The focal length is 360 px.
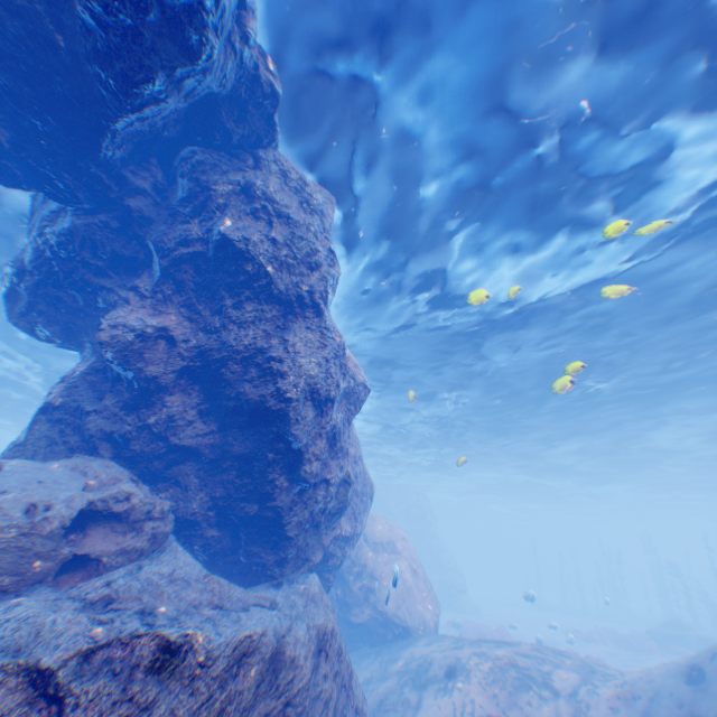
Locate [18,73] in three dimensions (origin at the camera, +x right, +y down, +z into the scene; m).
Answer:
(-4.88, -4.09, 5.14)

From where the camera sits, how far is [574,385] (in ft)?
62.1

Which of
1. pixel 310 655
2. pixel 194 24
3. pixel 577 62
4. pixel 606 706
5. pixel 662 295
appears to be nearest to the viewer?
pixel 194 24

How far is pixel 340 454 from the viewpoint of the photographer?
8906 mm

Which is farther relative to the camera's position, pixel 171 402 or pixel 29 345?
pixel 29 345

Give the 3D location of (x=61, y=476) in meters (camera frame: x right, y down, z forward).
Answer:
(-5.06, 2.01, 6.09)

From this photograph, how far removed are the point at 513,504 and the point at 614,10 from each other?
60700 mm

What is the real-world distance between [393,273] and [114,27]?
9.11 meters

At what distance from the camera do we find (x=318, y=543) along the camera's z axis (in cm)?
908

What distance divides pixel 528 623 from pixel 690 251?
33.4 metres

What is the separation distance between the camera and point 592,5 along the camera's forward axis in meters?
6.20

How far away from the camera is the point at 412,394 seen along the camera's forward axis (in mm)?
14102

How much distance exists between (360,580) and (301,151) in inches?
603

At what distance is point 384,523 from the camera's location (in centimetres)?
1844

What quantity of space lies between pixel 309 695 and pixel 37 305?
30.1 ft

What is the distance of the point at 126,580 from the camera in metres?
5.48

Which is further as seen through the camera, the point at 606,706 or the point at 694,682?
the point at 606,706

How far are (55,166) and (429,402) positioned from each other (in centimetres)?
1953

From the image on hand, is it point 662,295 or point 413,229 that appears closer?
point 413,229

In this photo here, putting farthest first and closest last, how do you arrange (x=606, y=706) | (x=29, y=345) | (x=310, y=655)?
(x=29, y=345)
(x=606, y=706)
(x=310, y=655)

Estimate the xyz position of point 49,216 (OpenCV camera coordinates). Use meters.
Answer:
(-6.07, -2.79, 7.05)

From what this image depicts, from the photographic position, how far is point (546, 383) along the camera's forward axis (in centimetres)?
1891

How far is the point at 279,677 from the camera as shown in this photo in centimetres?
527
